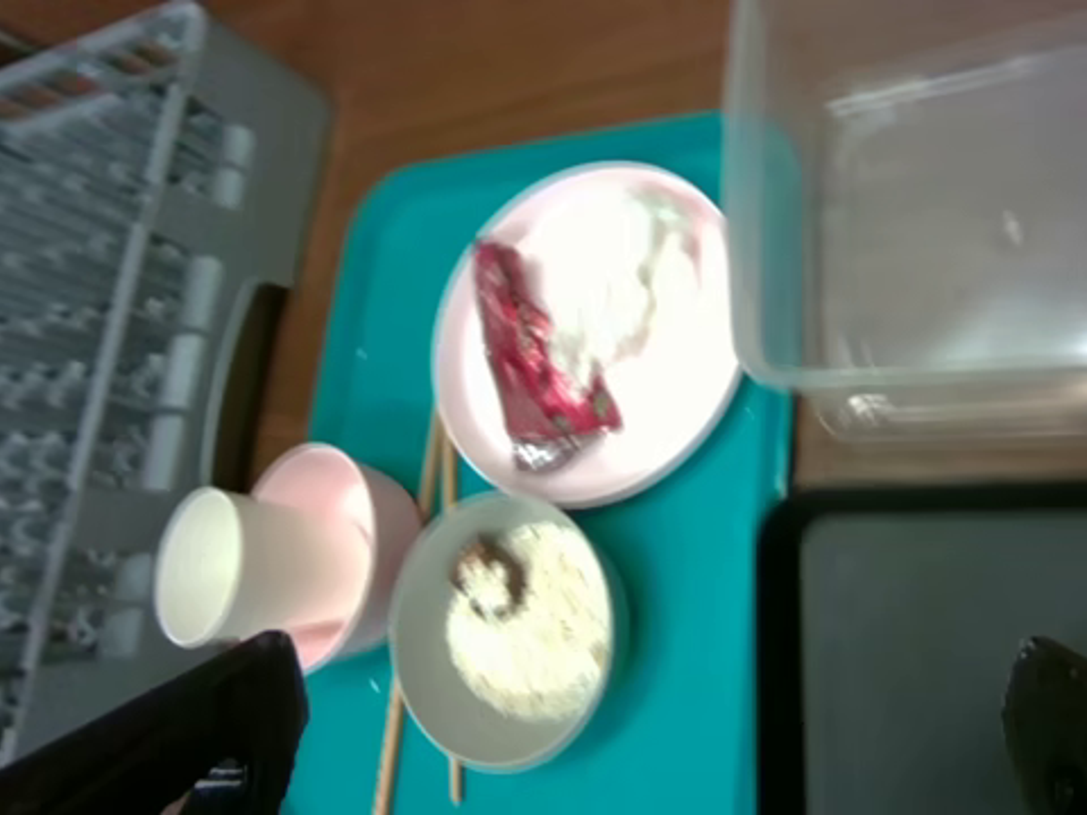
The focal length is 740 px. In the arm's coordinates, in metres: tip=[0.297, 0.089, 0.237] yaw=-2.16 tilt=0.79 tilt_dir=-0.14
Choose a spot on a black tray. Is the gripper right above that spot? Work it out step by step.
Black tray: pixel (929, 612)
Going straight down, the gripper lands at: (880, 627)
Offset right in the picture ≈ 0.020 m
Offset up in the picture ≈ 0.006 m
Picture right, in the arm's axes = (cos(yaw), sin(yaw)) = (cos(-2.16), sin(-2.16)) = (-0.556, -0.831)
Picture up, in the arm's axes = (-sin(yaw), cos(yaw)) = (0.831, -0.556)
Move = offset right × picture right + offset up × picture up = 0.020 × (-0.556, -0.831) + 0.006 × (0.831, -0.556) = (-0.006, -0.020) m
Goal = tip + move = (0.297, 0.089) + (-0.006, -0.020) = (0.291, 0.069) m
Length of the move = √((-0.006)² + (-0.020)²) = 0.021 m
Lined up (within 0.02 m)? 0.021 ≥ 0.02, so no
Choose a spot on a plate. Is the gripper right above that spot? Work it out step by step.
Plate: pixel (669, 385)
Going straight down, the gripper lands at: (880, 627)
Offset right in the picture ≈ -0.095 m
Offset up in the picture ≈ 0.116 m
Picture right, in the arm's axes = (cos(yaw), sin(yaw)) = (cos(-2.16), sin(-2.16)) = (-0.556, -0.831)
Picture up, in the arm's axes = (-sin(yaw), cos(yaw)) = (0.831, -0.556)
Move = offset right × picture right + offset up × picture up = -0.095 × (-0.556, -0.831) + 0.116 × (0.831, -0.556) = (0.149, 0.014) m
Goal = tip + move = (0.297, 0.089) + (0.149, 0.014) = (0.446, 0.103) m
Length of the move = √(0.149² + 0.014²) = 0.150 m
Lined up (within 0.02 m)? 0.150 ≥ 0.02, so no
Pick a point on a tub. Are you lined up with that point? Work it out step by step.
Tub: pixel (1065, 207)
Going straight down, the gripper lands at: (880, 627)
Offset right in the picture ≈ 0.090 m
Offset up in the picture ≈ 0.177 m
Picture right, in the arm's axes = (cos(yaw), sin(yaw)) = (cos(-2.16), sin(-2.16)) = (-0.556, -0.831)
Picture up, in the arm's axes = (-sin(yaw), cos(yaw)) = (0.831, -0.556)
Move = offset right × picture right + offset up × picture up = 0.090 × (-0.556, -0.831) + 0.177 × (0.831, -0.556) = (0.097, -0.173) m
Goal = tip + move = (0.297, 0.089) + (0.097, -0.173) = (0.394, -0.084) m
Length of the move = √(0.097² + (-0.173)²) = 0.198 m
Lined up (within 0.02 m)? 0.198 ≥ 0.02, so no
